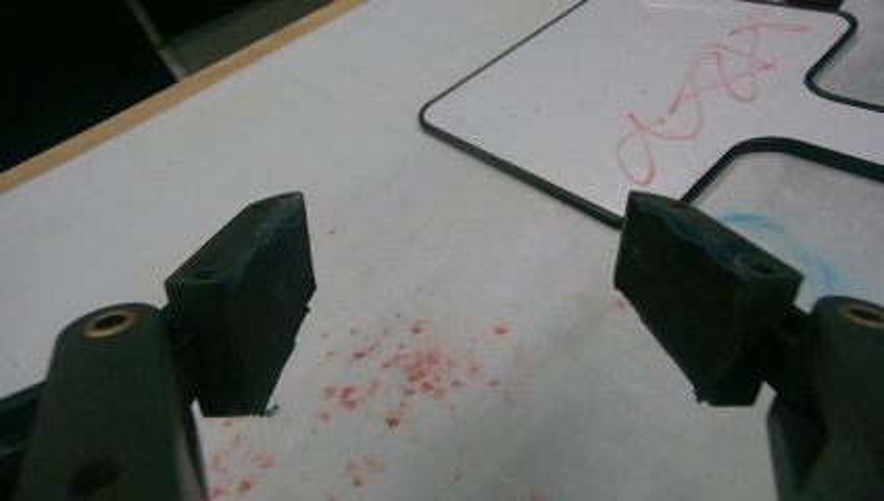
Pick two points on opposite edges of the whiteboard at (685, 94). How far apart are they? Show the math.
Real size ≈ 19.0 cm
Edge pixels: (451, 143), (821, 66)
Size in the image = √((821 - 451)² + (143 - 66)²) = 378 px
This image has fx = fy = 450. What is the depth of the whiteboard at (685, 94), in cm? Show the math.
Depth = focal length · real size / size in the image = 450 · 19.0 / 378 = 22.6 cm
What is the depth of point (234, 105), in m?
0.345
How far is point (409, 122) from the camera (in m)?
0.279
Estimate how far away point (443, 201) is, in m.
0.226
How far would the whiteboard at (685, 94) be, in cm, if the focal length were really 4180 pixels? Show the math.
Depth = focal length · real size / size in the image = 4180 · 19.0 / 378 = 210.1 cm
